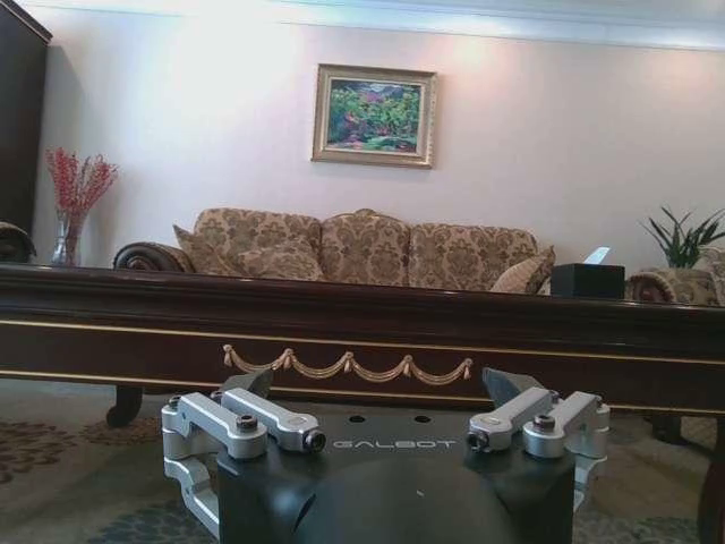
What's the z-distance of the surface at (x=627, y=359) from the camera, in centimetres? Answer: It's roughly 81.9 cm from the lens.
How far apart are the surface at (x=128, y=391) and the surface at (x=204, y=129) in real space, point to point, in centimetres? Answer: About 201.7 cm, straight-line.
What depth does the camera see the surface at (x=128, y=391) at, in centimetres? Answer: Approximately 150.3 cm.
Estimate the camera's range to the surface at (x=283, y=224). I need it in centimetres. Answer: 263.8 cm from the camera.
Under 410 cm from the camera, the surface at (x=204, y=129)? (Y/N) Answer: Y
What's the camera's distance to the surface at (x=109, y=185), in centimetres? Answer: I'd say 290.4 cm.
